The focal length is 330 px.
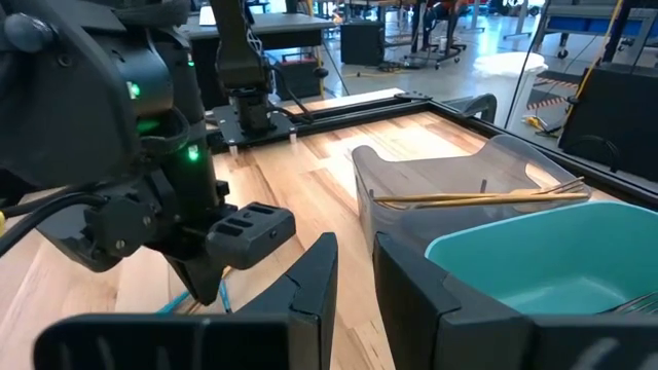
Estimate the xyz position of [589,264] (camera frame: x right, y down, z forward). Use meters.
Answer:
(0.235, 0.069, 0.295)

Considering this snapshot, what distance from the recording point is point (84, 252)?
0.606ft

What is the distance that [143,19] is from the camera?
0.597ft

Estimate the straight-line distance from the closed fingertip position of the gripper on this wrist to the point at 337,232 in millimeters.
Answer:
279

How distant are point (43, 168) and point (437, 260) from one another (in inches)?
9.56

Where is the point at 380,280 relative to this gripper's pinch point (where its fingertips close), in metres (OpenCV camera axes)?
(0.006, 0.009, -0.010)

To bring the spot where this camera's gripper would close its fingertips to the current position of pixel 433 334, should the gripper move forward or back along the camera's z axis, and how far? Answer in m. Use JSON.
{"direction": "back", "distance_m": 0.043}

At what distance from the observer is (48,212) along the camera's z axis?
0.175m

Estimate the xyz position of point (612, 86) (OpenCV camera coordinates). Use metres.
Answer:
(1.618, -0.568, 1.872)

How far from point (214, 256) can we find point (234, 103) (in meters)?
0.416

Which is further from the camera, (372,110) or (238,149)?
(372,110)

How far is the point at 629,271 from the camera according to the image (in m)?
0.277

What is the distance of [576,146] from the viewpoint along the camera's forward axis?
207.9 cm

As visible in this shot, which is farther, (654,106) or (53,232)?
(654,106)

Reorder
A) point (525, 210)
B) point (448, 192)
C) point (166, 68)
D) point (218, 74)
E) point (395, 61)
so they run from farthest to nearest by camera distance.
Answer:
1. point (395, 61)
2. point (218, 74)
3. point (448, 192)
4. point (525, 210)
5. point (166, 68)

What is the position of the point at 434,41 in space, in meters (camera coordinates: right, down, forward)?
(1.552, -2.102, 4.795)

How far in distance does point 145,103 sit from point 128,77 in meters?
0.015

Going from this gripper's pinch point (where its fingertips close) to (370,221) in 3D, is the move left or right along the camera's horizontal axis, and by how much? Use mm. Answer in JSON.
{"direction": "right", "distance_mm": 30}

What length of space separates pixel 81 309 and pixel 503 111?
2.397m

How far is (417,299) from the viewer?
2.90 inches

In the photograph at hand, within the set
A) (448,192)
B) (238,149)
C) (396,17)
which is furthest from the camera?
(396,17)

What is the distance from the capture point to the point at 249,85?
1.763ft

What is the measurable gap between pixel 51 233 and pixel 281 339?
0.713 feet

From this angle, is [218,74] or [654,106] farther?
[654,106]

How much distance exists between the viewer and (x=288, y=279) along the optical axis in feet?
0.236

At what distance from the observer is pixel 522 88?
2.153m

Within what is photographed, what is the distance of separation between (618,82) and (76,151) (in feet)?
8.182
